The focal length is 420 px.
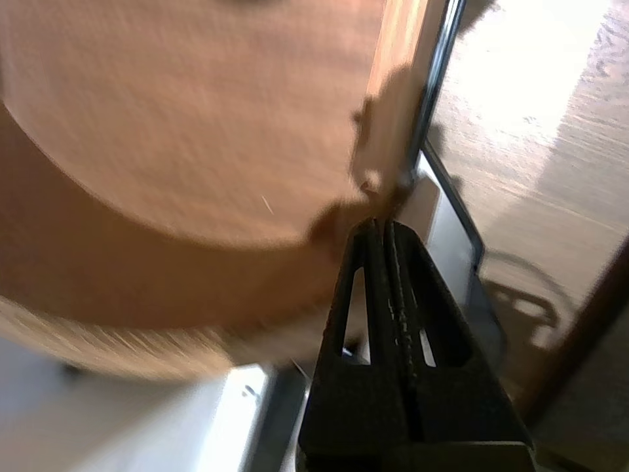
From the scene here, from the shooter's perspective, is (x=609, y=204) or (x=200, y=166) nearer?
(x=200, y=166)

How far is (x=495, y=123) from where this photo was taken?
62.9 cm

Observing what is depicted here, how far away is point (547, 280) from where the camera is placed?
668mm

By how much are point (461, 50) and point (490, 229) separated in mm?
281

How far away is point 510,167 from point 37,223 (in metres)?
0.62

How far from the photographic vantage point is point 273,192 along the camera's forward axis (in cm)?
22.9

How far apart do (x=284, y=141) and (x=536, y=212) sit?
1.831ft

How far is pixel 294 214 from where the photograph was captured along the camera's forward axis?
0.23 m

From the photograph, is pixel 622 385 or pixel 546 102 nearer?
pixel 622 385

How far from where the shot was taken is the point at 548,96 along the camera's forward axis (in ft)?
1.94

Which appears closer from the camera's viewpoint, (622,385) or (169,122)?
(169,122)

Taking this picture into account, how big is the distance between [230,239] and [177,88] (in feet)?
0.30

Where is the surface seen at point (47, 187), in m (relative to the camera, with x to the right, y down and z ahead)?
(-0.157, -0.029, 0.254)

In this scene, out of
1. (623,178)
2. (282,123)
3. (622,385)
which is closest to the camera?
(282,123)

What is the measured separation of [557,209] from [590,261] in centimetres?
9.9

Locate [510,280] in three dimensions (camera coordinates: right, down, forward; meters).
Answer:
(0.329, 0.076, 0.692)

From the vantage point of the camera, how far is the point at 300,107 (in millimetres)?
215

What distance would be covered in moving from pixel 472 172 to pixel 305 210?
517 millimetres

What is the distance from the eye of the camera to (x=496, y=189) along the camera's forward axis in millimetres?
656

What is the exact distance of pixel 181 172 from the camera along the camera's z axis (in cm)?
25.7

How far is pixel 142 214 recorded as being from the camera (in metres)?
0.26

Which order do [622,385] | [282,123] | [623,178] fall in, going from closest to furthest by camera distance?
[282,123]
[622,385]
[623,178]

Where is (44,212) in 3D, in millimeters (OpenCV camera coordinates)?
(-150, -13, 239)
